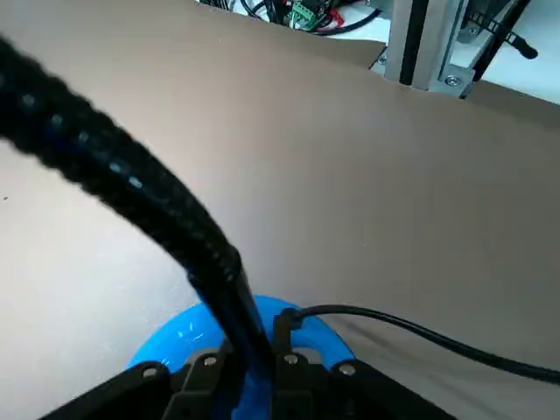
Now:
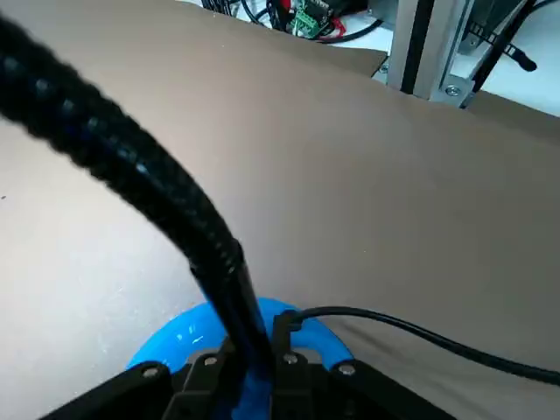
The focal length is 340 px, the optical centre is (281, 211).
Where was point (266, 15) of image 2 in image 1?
[263, 8]
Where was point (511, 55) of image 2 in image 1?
[511, 43]
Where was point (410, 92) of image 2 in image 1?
[409, 83]
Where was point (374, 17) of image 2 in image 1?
[372, 7]
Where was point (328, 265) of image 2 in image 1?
[327, 261]
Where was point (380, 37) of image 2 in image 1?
[378, 27]
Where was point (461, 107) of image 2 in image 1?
[461, 97]
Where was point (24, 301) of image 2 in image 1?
[25, 301]
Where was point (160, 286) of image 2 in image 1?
[159, 284]
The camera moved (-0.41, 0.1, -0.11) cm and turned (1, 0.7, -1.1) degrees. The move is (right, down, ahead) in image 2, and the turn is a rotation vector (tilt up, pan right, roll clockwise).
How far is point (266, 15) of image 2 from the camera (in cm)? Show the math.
Same point in image 1: (263, 8)
Lens distortion: small
Corrected for the turn = (263, 8) rotated by (-1, -0.7, 1.1) degrees = (263, 15)
Shift in x = 263 − 266 = -3 px, too small to triangulate
Depth by eye ≈ 38.5 cm
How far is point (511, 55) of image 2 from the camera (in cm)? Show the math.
Same point in image 1: (511, 43)
Lens distortion: small
Corrected for the turn = (511, 43) rotated by (-1, -0.7, 1.1) degrees = (506, 56)
Shift in x = 506 − 511 = -5 px, too small to triangulate
Depth by eye ≈ 23.2 cm
